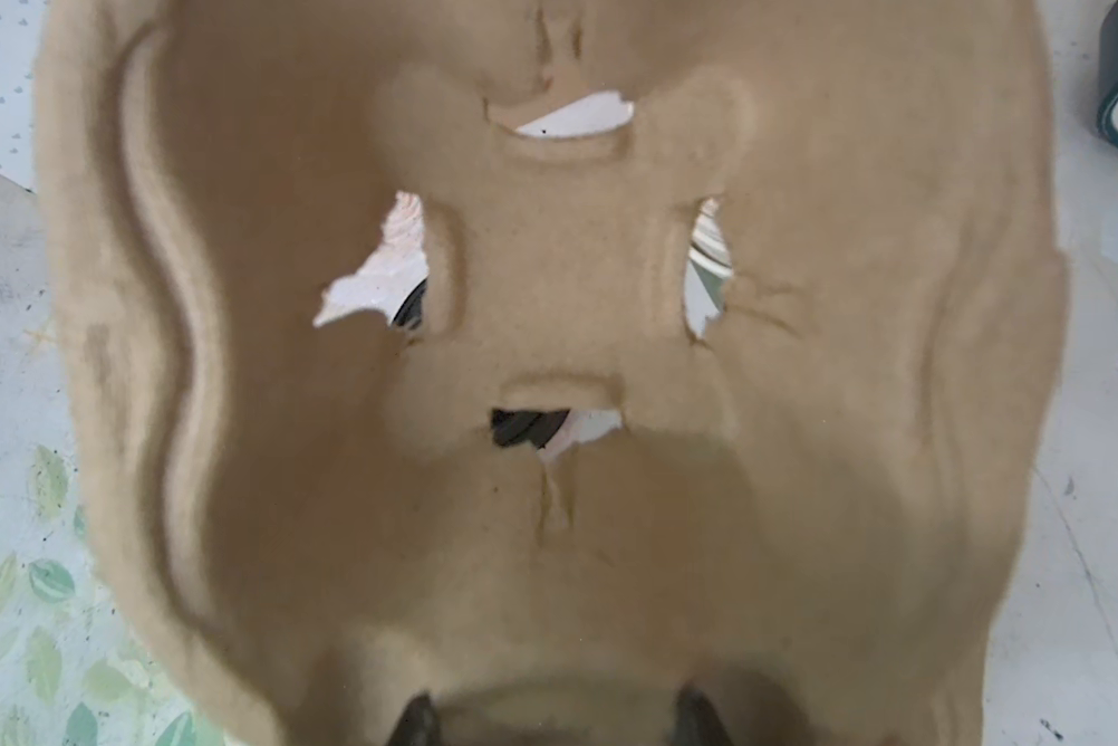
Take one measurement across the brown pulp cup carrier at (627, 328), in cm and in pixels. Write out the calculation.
Actual span ≈ 10.7 cm
Edge pixels: (60, 328), (1061, 328)
Span in pixels = 1061 − 60 = 1001 px
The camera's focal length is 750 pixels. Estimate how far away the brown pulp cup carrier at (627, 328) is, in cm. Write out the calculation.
Depth = focal length × actual span ÷ span in pixels = 750 × 10.7 ÷ 1001 = 8.0 cm
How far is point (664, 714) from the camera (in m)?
0.090
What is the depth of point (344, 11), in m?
0.084
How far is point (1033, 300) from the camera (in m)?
0.081
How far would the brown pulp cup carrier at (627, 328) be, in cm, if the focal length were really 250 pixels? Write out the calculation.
Depth = focal length × actual span ÷ span in pixels = 250 × 10.7 ÷ 1001 = 2.7 cm
